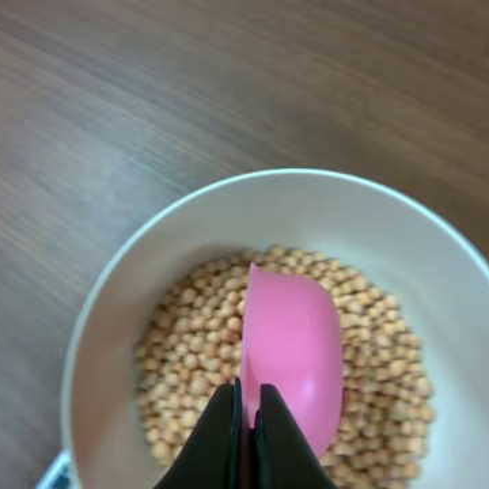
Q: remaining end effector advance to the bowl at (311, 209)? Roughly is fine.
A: The bowl is 5 in ahead.
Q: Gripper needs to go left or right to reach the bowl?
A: Should be right.
